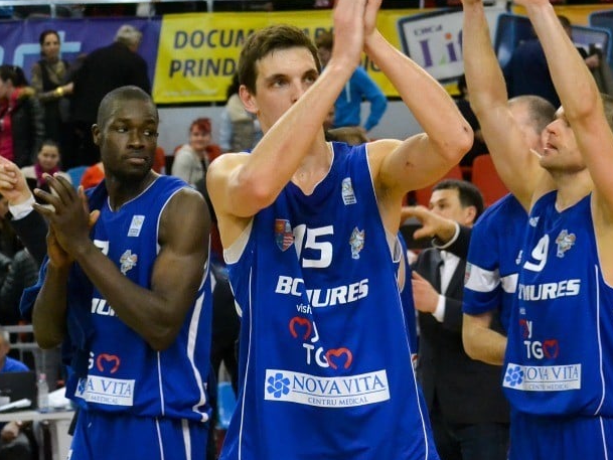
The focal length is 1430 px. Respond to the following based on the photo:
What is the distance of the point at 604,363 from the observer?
4857 millimetres

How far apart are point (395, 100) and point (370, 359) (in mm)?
12071

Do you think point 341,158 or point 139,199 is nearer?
point 341,158

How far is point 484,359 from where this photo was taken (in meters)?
5.64

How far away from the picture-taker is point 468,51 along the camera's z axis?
17.0 feet

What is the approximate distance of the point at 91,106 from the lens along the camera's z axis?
14.1 meters

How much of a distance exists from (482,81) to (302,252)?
5.13ft

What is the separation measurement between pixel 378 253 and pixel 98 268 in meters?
1.30

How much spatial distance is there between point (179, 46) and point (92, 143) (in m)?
1.53

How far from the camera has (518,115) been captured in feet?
18.4

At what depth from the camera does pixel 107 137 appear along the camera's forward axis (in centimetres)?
528

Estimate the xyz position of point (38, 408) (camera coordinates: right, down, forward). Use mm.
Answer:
(-1796, 1195, 9691)

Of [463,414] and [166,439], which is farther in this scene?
[463,414]

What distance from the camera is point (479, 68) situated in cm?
524

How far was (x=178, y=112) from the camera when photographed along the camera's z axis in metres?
15.4

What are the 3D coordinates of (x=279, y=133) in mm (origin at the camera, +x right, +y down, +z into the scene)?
(-71, -251, 3714)

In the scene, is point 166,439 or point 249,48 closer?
point 249,48

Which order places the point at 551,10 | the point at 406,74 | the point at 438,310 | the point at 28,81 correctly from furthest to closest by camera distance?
the point at 28,81
the point at 438,310
the point at 551,10
the point at 406,74

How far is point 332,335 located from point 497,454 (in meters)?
3.46

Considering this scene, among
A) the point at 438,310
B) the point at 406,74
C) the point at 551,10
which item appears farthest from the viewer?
the point at 438,310

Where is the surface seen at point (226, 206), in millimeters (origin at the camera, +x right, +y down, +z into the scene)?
(-221, -64, 3985)

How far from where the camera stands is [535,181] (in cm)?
535

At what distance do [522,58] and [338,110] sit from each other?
1866 mm
